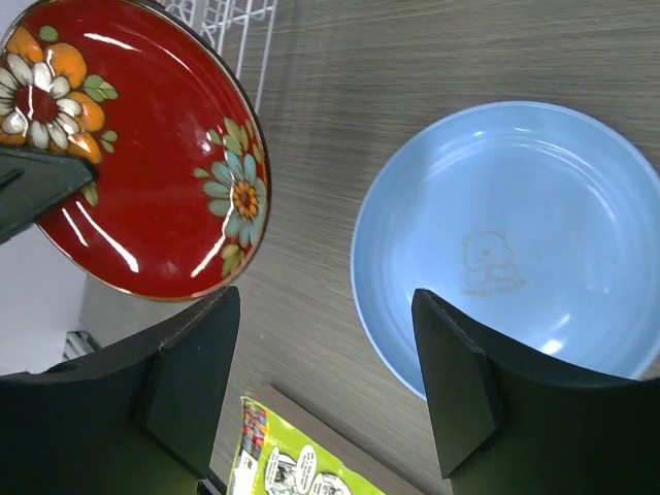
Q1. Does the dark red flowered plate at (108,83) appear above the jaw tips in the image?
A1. Yes.

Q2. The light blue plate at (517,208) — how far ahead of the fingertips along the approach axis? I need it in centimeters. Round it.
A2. Around 10 cm.

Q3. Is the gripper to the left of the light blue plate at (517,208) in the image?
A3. Yes.

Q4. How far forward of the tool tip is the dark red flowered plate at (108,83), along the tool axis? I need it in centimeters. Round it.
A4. Around 11 cm.

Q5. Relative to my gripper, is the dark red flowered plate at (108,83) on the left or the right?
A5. Left.

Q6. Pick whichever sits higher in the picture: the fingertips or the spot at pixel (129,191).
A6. The spot at pixel (129,191).

